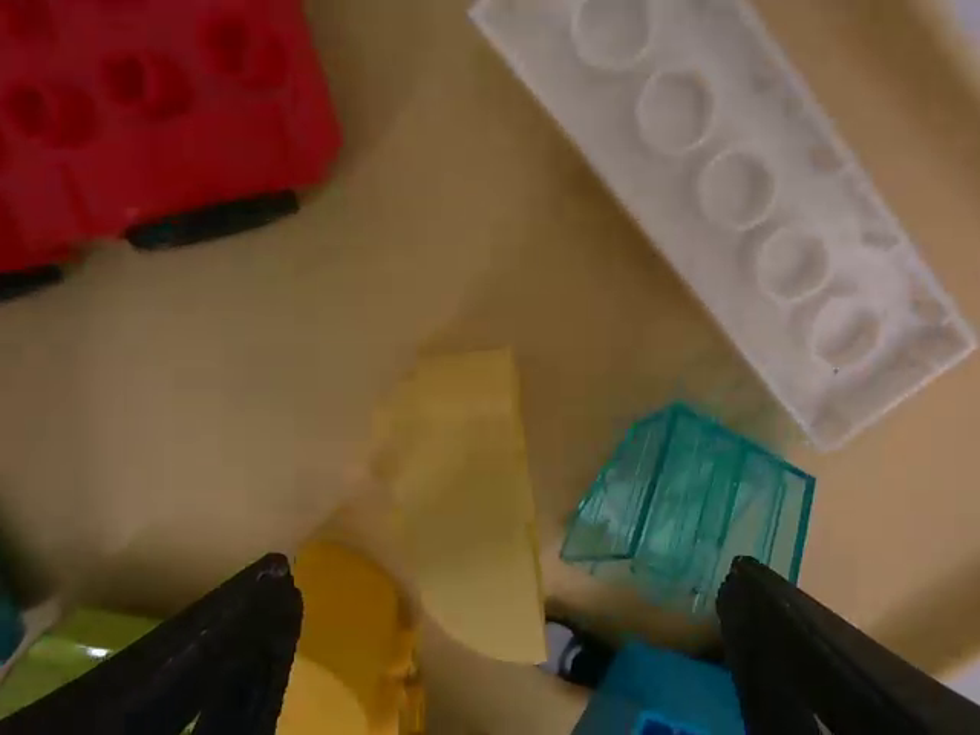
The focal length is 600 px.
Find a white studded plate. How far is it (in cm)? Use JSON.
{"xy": [735, 192], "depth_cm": 9.9}
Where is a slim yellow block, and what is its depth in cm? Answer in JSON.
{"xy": [467, 513], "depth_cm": 9.5}
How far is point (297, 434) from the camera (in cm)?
12.6
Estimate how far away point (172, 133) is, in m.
0.09
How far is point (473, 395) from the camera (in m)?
0.09
